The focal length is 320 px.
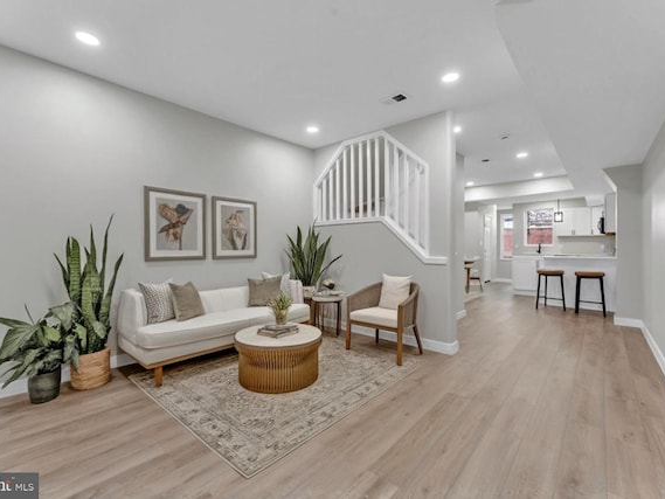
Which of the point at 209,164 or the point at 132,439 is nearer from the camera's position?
the point at 132,439

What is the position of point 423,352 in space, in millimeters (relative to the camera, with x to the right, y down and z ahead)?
(1079, 1216, 3767)

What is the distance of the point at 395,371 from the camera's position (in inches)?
124

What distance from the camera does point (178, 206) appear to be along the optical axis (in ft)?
12.1

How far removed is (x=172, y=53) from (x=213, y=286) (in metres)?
2.51

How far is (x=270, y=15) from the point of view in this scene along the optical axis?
2.26 metres

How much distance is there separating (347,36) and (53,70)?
266 centimetres

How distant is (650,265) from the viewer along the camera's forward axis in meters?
3.98

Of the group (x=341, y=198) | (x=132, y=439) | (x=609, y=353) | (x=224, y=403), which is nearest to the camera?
(x=132, y=439)

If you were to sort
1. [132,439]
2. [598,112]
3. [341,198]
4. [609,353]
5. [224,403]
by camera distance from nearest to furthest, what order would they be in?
[132,439], [224,403], [598,112], [609,353], [341,198]

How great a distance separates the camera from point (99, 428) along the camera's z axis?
84.9 inches

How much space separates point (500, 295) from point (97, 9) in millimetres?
8772

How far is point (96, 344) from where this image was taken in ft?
9.31

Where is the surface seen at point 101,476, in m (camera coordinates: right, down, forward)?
(-1.23, 1.21, 1.70)

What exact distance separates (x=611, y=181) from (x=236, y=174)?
575 centimetres

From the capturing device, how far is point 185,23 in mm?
2362

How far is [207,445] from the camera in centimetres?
196

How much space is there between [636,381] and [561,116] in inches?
100

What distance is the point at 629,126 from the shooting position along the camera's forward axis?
3.28 meters

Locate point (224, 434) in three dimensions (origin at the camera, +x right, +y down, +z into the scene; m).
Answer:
(-0.70, 1.21, 2.08)

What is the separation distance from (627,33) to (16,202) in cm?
452

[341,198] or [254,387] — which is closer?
[254,387]
